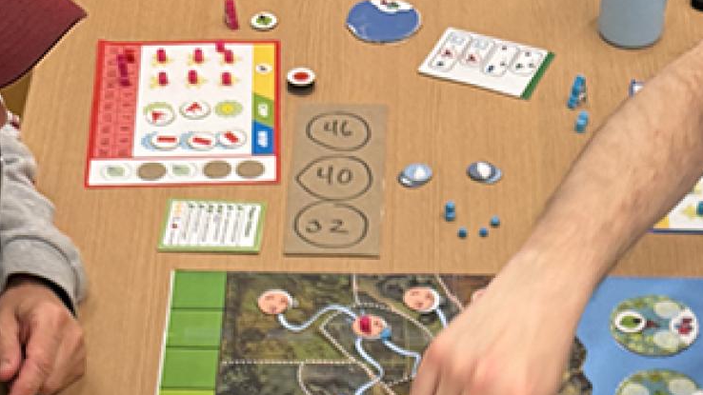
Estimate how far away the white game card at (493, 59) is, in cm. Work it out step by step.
Edge pixels: (431, 49), (541, 76)
True size ≈ 15.7 cm
Size in the image = √((541 − 431)² + (76 − 49)²) = 113 px
Focal length ≈ 1320 px
Distance = focal length × true size / size in the image = 1320 × 15.7 / 113 = 183.4 cm
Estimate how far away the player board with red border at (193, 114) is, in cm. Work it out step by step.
Edge pixels: (90, 114), (279, 114)
True size ≈ 24.9 cm
Size in the image = 279 − 90 = 189 px
Distance = focal length × true size / size in the image = 1320 × 24.9 / 189 = 173.9 cm
